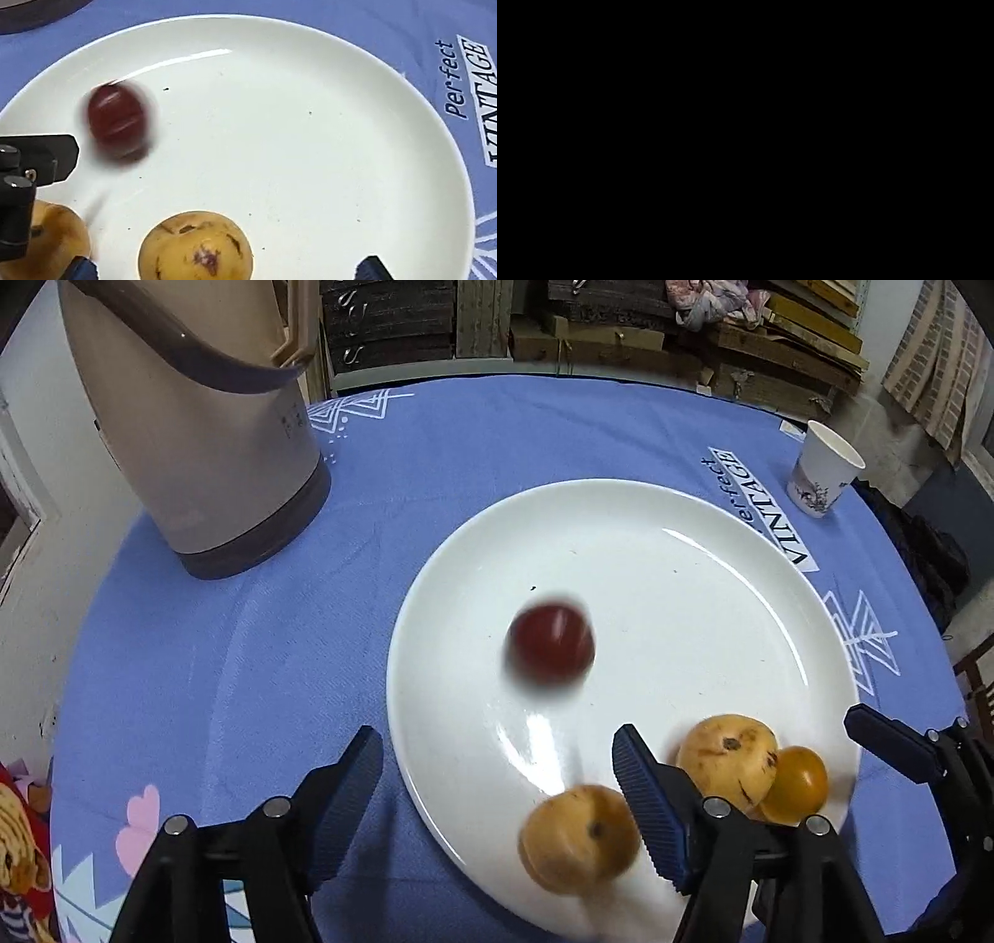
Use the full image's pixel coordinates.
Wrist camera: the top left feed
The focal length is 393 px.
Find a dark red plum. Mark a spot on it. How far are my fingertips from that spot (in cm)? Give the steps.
Where the fingertips would meet: pixel (228, 268), depth ~ 12.9 cm
Dark red plum: pixel (122, 121), depth ~ 19.7 cm
Forward = object depth - fingertip depth = 19.7 - 12.9 = 6.8 cm
Right of the fingertips ~ -5.4 cm
Down from the fingertips ~ -5.7 cm
Straight-line distance = sqrt(forward**2 + right**2 + down**2) = sqrt(6.8**2 + (-5.4)**2 + (-5.7)**2) = 10.4 cm
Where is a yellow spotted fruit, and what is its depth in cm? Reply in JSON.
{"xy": [195, 264], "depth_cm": 13.6}
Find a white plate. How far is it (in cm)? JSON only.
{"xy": [327, 96], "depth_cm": 24.6}
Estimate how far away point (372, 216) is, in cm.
19.2
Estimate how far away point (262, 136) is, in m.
0.23
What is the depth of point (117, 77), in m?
0.25
